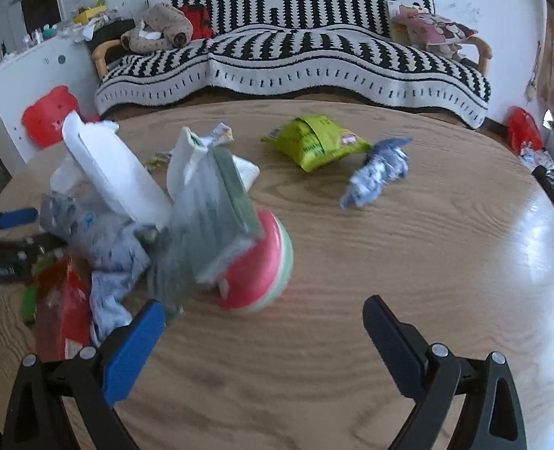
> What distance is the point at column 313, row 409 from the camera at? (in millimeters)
About 105 mm
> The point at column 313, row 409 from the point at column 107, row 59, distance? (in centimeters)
About 137.2 cm
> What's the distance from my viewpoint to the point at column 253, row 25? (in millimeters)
About 908 mm
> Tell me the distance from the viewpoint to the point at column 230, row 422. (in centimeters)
About 10.0 cm
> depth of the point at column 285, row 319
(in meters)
About 0.141 m
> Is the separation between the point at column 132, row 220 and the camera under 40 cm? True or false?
True
